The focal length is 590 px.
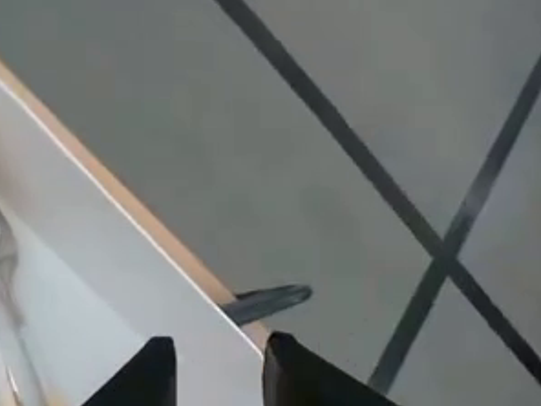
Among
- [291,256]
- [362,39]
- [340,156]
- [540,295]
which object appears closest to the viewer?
[291,256]

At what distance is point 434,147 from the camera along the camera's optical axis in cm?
188.3

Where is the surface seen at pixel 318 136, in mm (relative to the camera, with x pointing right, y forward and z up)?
(118, 1607, 171)

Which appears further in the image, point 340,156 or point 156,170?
point 340,156

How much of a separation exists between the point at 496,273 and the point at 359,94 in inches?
27.78

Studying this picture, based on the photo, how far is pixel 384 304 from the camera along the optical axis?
1.609 meters

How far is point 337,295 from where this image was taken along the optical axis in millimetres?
1520

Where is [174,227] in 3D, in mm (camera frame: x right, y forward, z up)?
(-212, 1281, -54)

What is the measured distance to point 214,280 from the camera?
13.37 inches

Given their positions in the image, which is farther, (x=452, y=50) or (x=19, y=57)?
(x=452, y=50)

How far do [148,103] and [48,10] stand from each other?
11.25 inches

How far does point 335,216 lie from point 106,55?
69.7 centimetres

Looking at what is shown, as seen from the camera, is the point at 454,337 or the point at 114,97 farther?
the point at 454,337

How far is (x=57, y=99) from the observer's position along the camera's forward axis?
1.186m

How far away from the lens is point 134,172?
125.2 centimetres

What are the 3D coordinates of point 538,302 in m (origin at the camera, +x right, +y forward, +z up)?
(0.839, 2.025, -0.323)

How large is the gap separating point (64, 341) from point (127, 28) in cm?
117.1

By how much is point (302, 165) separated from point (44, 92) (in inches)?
26.28

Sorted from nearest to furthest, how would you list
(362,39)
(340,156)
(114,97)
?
(114,97), (340,156), (362,39)

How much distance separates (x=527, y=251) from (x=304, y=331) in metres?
0.969

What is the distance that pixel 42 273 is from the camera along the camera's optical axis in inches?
10.91

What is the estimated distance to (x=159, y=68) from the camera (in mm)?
1355

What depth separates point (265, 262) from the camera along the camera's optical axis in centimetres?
140.9
